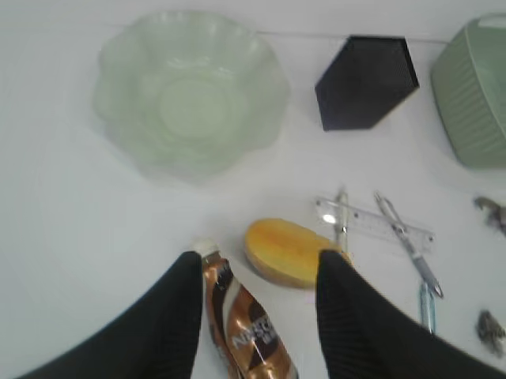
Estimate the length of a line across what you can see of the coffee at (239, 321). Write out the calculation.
Actual size ≈ 5.4 cm
Opposite edges: (211, 336), (264, 309)
Apparent size = sqrt((264 - 211)^2 + (336 - 309)^2) = 59 px
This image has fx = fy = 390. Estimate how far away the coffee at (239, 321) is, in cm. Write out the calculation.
Distance = focal length * actual size / apparent size = 390 * 5.4 / 59 = 35.7 cm
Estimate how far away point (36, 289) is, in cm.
37.4
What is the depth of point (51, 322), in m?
0.367
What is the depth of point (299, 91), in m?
0.526
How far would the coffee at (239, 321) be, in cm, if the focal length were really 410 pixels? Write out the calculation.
Distance = focal length * actual size / apparent size = 410 * 5.4 / 59 = 37.5 cm
